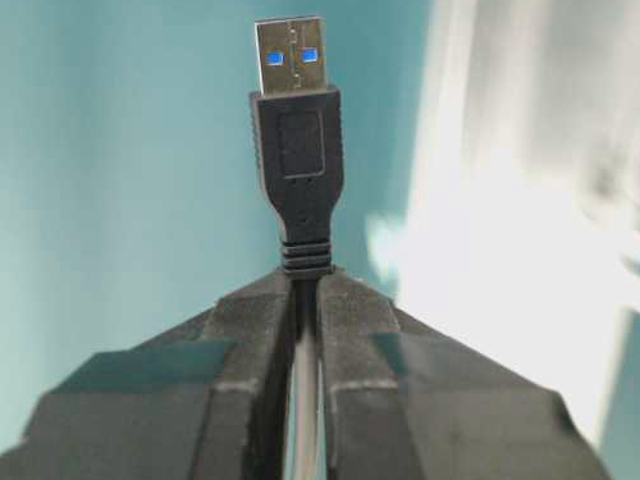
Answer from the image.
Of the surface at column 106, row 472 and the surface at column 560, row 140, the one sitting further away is the surface at column 560, row 140.
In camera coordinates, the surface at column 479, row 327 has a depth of 27 cm.
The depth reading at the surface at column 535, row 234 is 26 cm.
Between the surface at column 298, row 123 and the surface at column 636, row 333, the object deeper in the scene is the surface at column 636, row 333.
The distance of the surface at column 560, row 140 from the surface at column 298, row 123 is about 12 cm.
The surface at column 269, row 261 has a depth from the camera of 26 cm.
